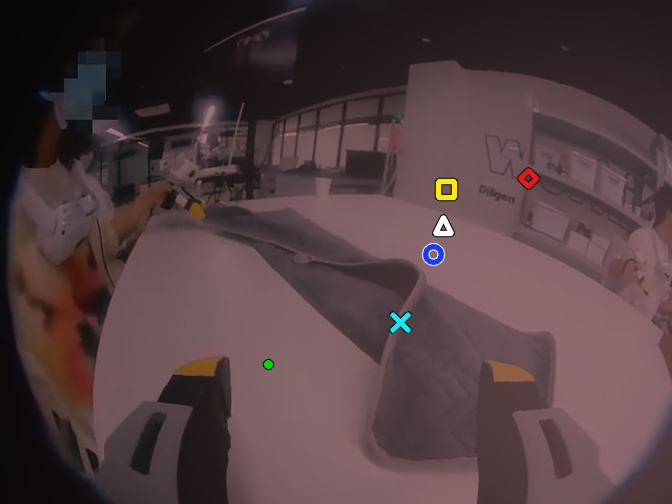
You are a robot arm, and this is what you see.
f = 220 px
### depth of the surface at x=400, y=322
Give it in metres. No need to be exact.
0.21

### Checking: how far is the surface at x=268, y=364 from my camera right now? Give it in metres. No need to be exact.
0.17

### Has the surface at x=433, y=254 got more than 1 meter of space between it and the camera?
nope

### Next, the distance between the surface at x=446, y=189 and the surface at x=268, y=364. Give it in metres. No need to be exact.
2.77

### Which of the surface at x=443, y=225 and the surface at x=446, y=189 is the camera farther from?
surface at x=446, y=189

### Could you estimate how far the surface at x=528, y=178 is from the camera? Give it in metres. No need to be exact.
1.64

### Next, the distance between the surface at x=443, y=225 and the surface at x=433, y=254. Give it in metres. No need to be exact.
0.35

